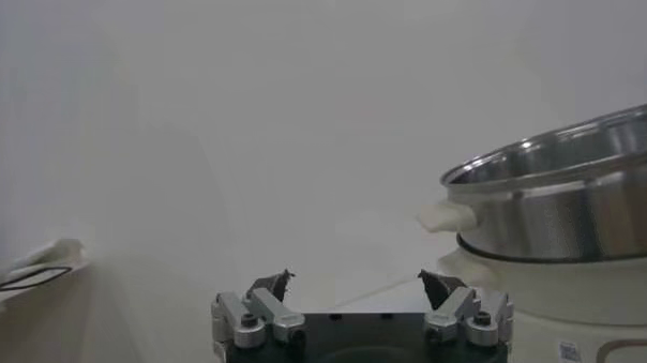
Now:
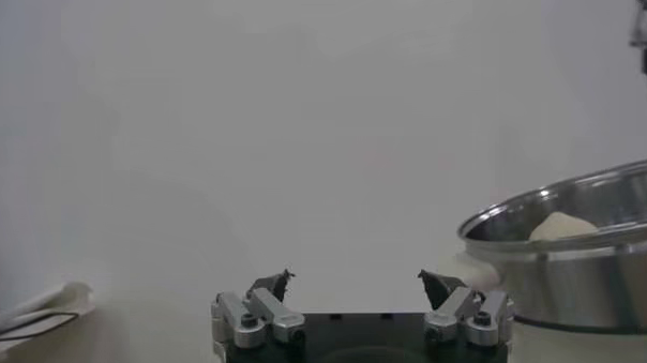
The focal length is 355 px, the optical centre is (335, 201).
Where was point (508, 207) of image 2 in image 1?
[491, 158]
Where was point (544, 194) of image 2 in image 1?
[527, 146]
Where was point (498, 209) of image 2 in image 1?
[481, 160]
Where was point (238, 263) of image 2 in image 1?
[228, 219]
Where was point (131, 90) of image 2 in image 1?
[112, 42]
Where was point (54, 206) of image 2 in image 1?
[39, 163]
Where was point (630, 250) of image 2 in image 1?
[598, 183]
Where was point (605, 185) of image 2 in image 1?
[585, 136]
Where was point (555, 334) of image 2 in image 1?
[527, 267]
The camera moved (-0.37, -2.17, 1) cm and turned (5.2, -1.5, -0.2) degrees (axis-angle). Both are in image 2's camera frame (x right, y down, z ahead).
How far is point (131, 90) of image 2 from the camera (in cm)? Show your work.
Match in image 1: (112, 42)
Lens distortion: small
Corrected for the turn = (112, 42) rotated by (-5.2, 1.5, 0.2) degrees = (133, 81)
Parallax in y = 81 - 90 = -9 px, too small to triangulate
Estimated depth: about 63.1 cm
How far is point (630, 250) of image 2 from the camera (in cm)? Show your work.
Match in image 1: (598, 183)
Lens distortion: small
Corrected for the turn = (598, 183) rotated by (-5.2, 1.5, 0.2) degrees = (613, 216)
Parallax in y = 216 - 250 = -34 px
Pixels from centre = 216 - 201 = 15 px
Depth = (focal length * move down - pixels from centre * move ahead) / parallax = (355 * (-2.17) - 15 * 1) / (-34) = (-770.35 - 15) / (-34) = -785.35 / (-34) = 23.1 cm
